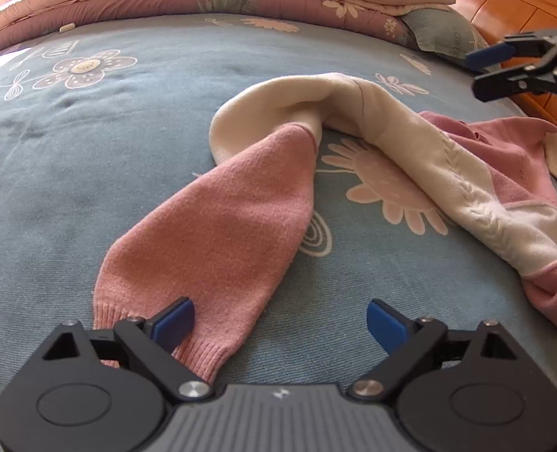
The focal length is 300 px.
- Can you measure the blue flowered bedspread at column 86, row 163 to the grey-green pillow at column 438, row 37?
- around 1009 millimetres
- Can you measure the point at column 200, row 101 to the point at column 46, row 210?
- around 193 millimetres
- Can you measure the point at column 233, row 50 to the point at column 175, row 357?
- around 460 millimetres
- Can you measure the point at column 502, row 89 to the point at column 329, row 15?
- around 807 millimetres
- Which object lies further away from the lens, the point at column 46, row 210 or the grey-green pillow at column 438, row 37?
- the grey-green pillow at column 438, row 37
